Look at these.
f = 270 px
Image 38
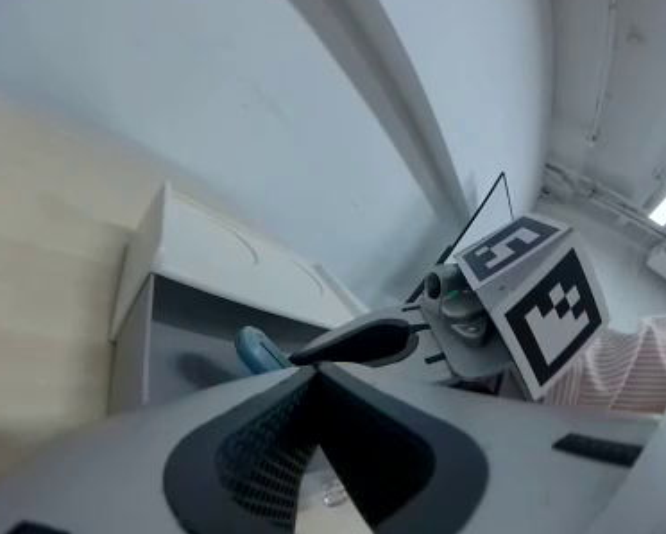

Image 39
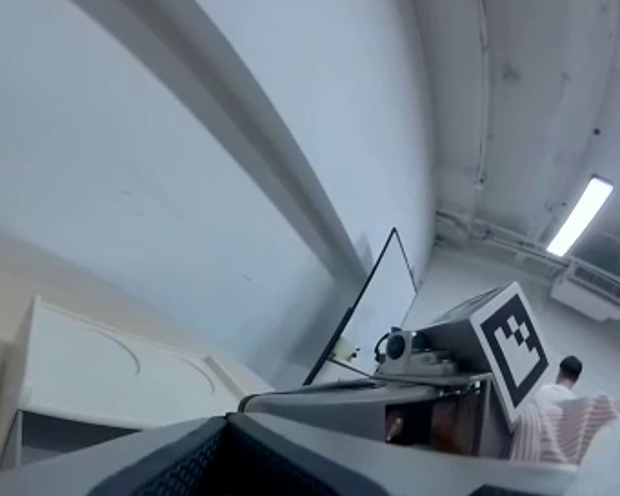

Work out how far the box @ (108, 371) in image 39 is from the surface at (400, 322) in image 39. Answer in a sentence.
That's roughly 2.505 m.
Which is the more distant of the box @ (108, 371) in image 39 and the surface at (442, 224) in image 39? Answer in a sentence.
It would be the surface at (442, 224) in image 39.
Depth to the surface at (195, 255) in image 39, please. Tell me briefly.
Maybe 0.917 m.
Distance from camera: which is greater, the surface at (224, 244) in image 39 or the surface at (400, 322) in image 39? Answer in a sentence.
That's the surface at (400, 322) in image 39.
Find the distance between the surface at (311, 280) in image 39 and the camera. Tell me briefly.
Roughly 1.679 m.
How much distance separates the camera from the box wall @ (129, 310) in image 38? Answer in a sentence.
I'd estimate 0.145 m.
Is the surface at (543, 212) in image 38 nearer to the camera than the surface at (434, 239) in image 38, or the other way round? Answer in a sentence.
The surface at (434, 239) in image 38 sits closer.
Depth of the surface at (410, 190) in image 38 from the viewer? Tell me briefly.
Somewhere near 1.422 m.
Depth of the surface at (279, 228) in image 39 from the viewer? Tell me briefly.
Roughly 1.267 m.
